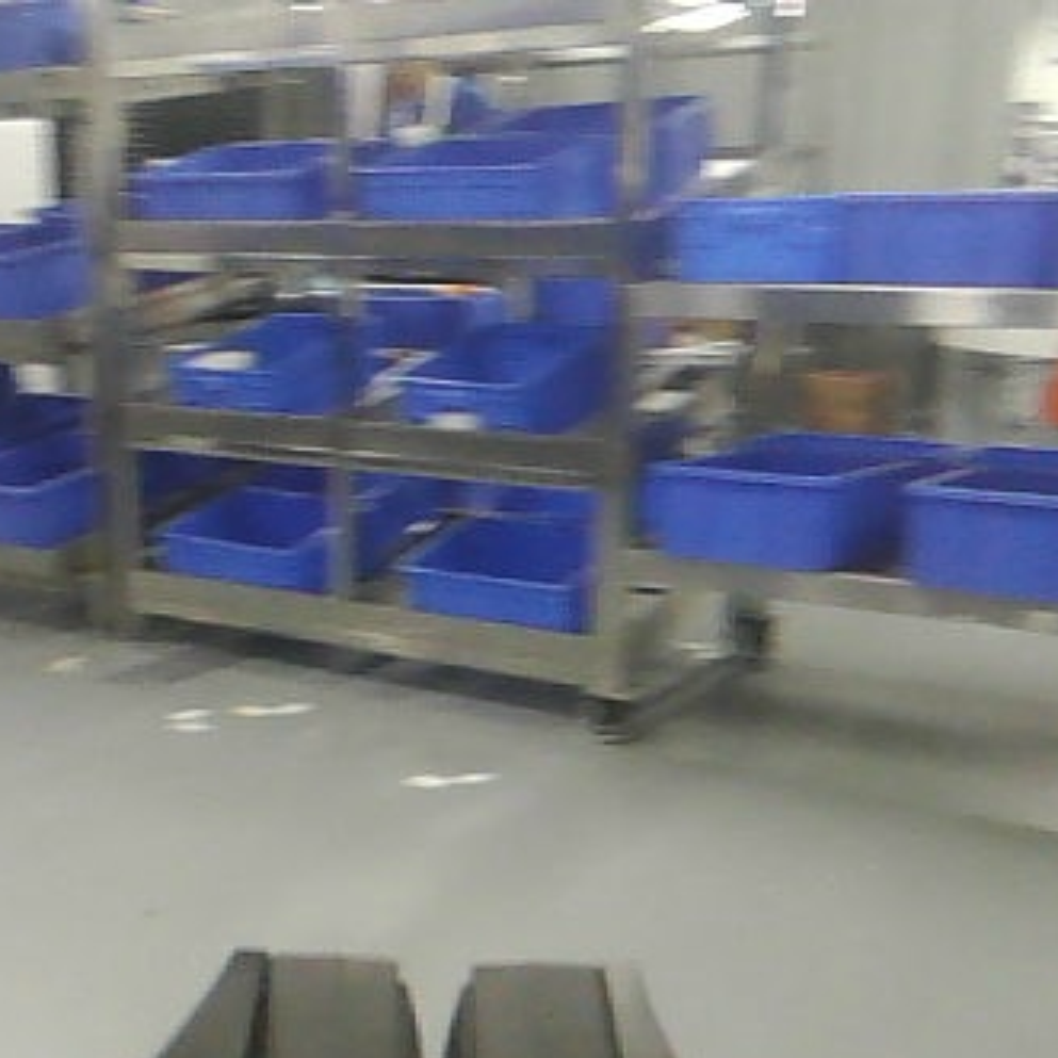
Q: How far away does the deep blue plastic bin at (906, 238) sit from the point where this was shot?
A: 263 centimeters.
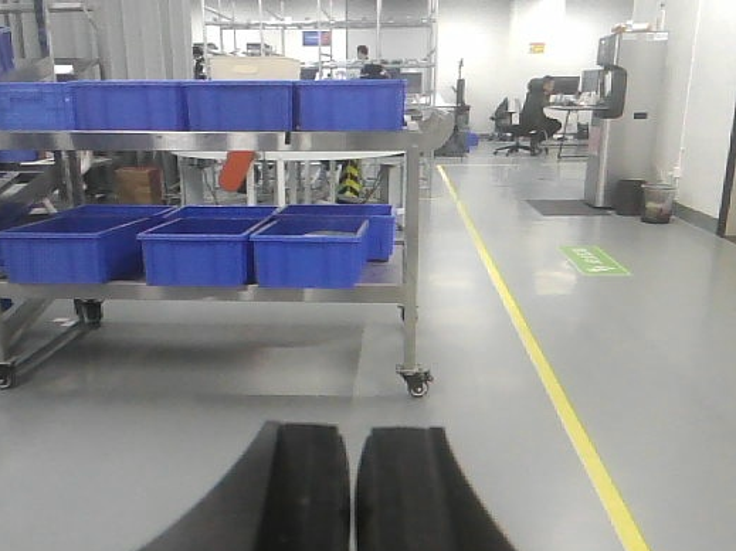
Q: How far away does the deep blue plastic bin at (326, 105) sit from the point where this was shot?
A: 216 centimeters.
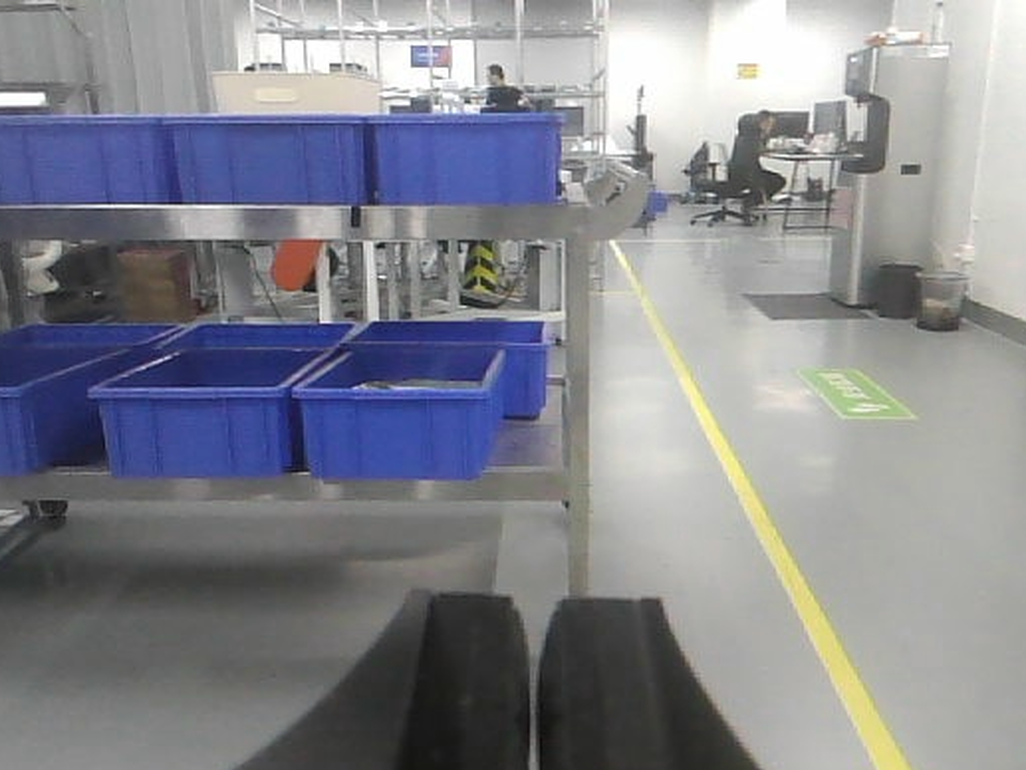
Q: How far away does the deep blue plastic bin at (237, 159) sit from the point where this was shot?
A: 176 centimeters.
